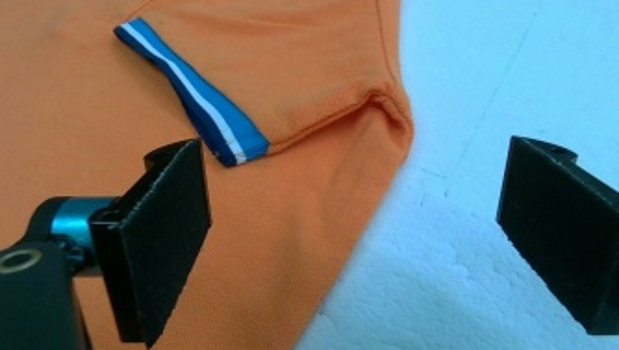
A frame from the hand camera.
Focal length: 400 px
Q: What's the z-distance of the orange cloth @ (115, 75) from the camera?
A: 21.1 cm
Q: Give me the range from the camera to the cuff @ (193, 93).
A: 18.1 cm
Q: Quick one: depth of pixel (612, 182)?
A: 14.8 cm
Q: How far is pixel (128, 150) from the cuff @ (193, 93)?
A: 3.7 cm
Q: Estimate depth: pixel (482, 269).
A: 12.9 cm
Q: Please verify whether the lens is less than 30 cm from pixel (514, 54). Yes or no?
A: Yes
Q: What distance is pixel (115, 106) from the camera at?
A: 19.2 cm
Q: Please report the distance between the lens and pixel (128, 150).
A: 16.9 cm
